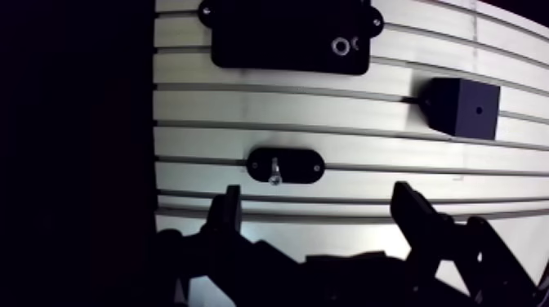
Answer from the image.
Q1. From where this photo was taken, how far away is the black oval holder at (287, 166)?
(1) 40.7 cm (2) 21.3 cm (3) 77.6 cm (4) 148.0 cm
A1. 1

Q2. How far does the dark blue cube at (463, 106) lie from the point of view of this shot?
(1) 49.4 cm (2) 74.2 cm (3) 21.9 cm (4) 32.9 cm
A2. 4

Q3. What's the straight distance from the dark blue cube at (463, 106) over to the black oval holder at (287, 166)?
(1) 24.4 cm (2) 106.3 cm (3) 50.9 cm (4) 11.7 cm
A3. 1

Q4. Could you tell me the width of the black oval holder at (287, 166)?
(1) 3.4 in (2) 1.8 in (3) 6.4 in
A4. 2

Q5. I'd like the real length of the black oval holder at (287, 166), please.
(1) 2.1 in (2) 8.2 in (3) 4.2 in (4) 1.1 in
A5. 3

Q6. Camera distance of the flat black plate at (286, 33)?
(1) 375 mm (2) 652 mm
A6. 1

